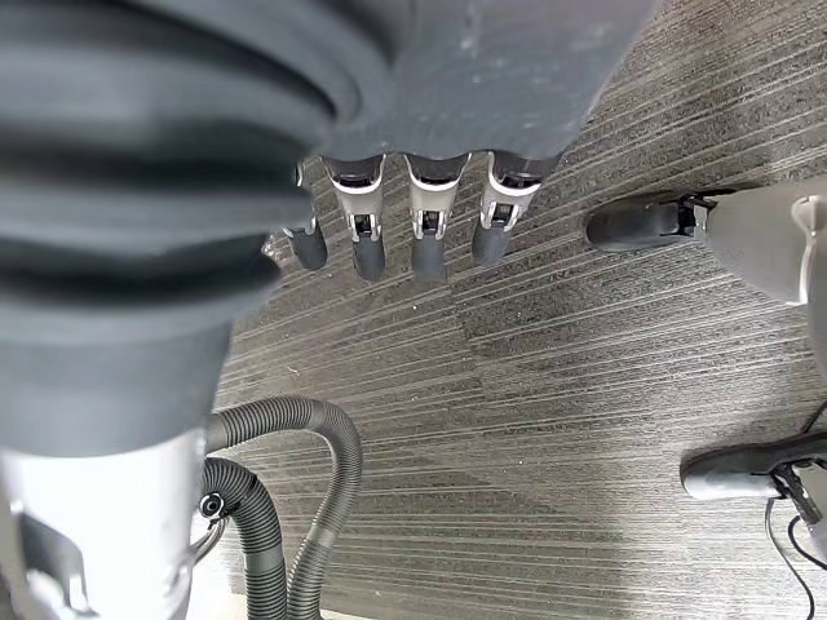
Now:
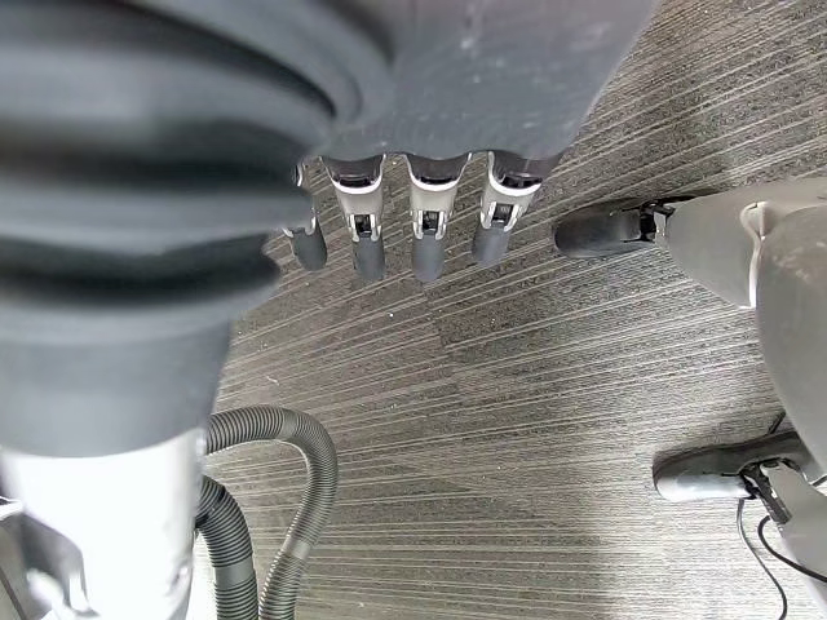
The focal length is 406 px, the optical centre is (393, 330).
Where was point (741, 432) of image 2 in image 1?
[773, 431]
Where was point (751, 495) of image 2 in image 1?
[781, 495]
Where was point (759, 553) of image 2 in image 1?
[786, 553]
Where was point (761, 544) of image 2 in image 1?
[790, 544]
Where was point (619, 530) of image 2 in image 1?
[642, 527]
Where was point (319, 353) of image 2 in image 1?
[341, 344]
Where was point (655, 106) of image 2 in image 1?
[696, 96]
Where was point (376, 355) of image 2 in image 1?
[398, 348]
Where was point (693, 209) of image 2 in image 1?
[737, 203]
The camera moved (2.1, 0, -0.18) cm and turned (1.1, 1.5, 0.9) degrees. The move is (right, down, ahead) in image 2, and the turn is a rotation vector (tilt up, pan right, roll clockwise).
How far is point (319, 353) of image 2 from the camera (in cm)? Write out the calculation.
Match in image 1: (341, 344)
Lens distortion: small
Corrected for the turn = (341, 344) rotated by (-1.1, -1.5, -0.9) degrees = (330, 353)
Shift in x = 330 − 319 = 11 px
Pixels from centre = 330 − 393 = -63 px
Depth = (focal length × move right − pixels from centre × move ahead) ÷ shift = (406 × 2.1 − (-63) × (-0.18)) ÷ 11 = (852.6 − 11.34) ÷ 11 = 841.26 ÷ 11 = 76.5 cm
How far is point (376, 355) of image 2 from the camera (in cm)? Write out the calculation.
Match in image 1: (398, 348)
Lens distortion: small
Corrected for the turn = (398, 348) rotated by (-1.1, -1.5, -0.9) degrees = (388, 356)
Shift in x = 388 − 376 = 12 px
Pixels from centre = 388 − 393 = -5 px
Depth = (focal length × move right − pixels from centre × move ahead) ÷ shift = (406 × 2.1 − (-5) × (-0.18)) ÷ 12 = (852.6 − 0.9) ÷ 12 = 851.7 ÷ 12 = 71.0 cm
